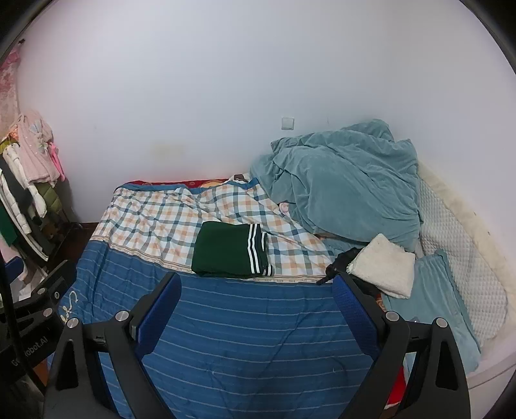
What is wider in real life, the green garment @ (228, 250) or the blue cloth @ (350, 182)?
A. the blue cloth B. the green garment
A
The white towel @ (382, 264) is fixed in place; which horizontal direction should the green garment @ (228, 250) be shifted to reach it?
A. right B. left
A
Across the image, toward the green garment @ (228, 250), which way does the blue cloth @ (350, 182) need to go? Left or right?
A. left B. right
A
which way does the blue cloth @ (350, 182) move in the image to get to the white towel @ (382, 264), up or down?
A. down B. up
A
